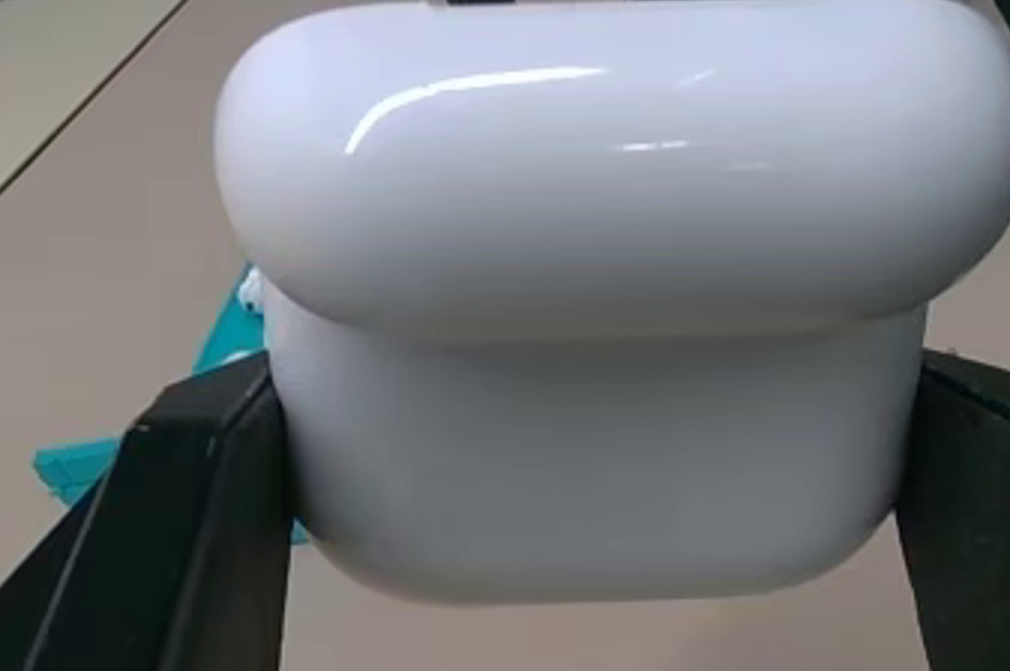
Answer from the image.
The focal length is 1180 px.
Check whether the width of the white case is under 3.2 centimetres.
a: No
b: Yes
=> a
distance camera the white case
a: 7 centimetres
b: 3 centimetres
c: 5 centimetres
d: 4 centimetres
=> a
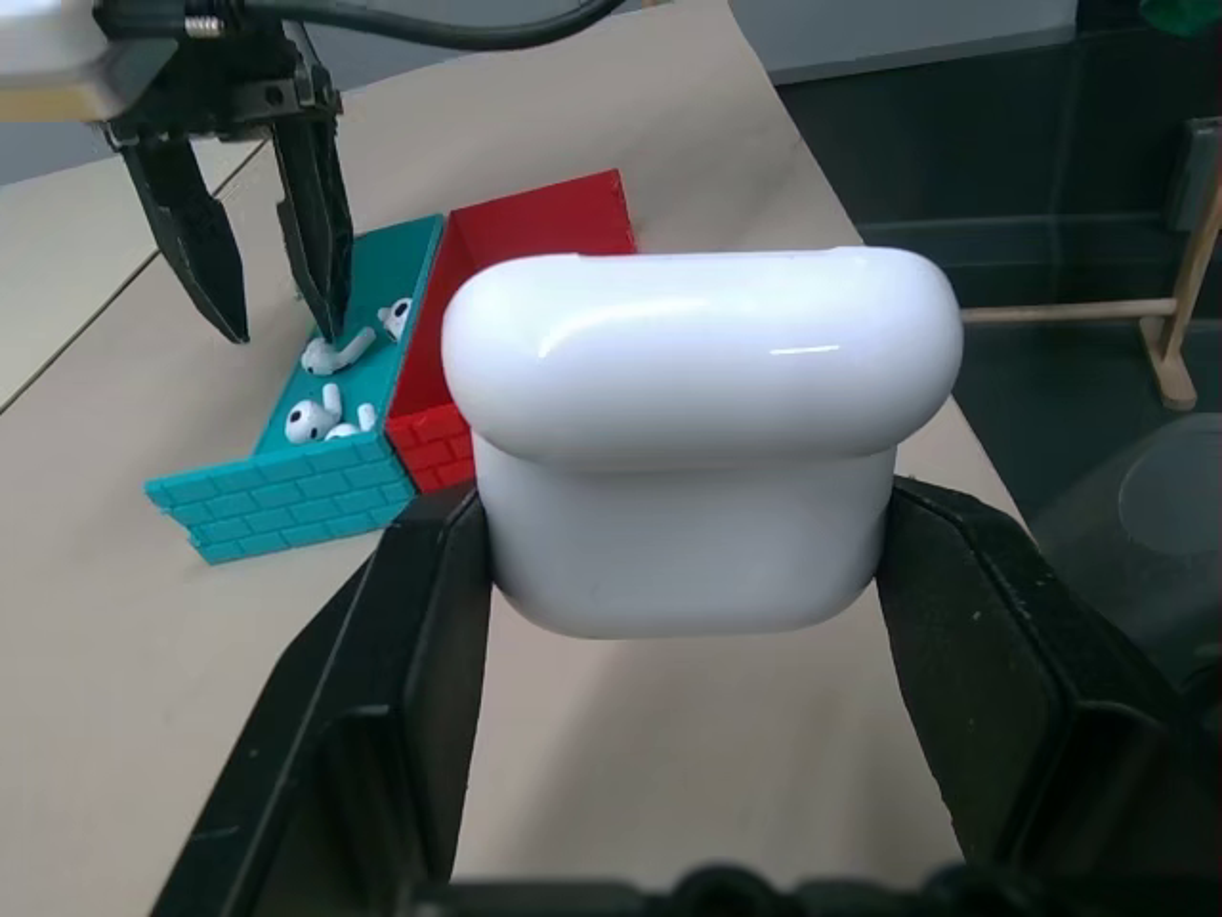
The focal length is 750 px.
distance camera the white case
a: 4 centimetres
b: 3 centimetres
c: 7 centimetres
d: 2 centimetres
=> c
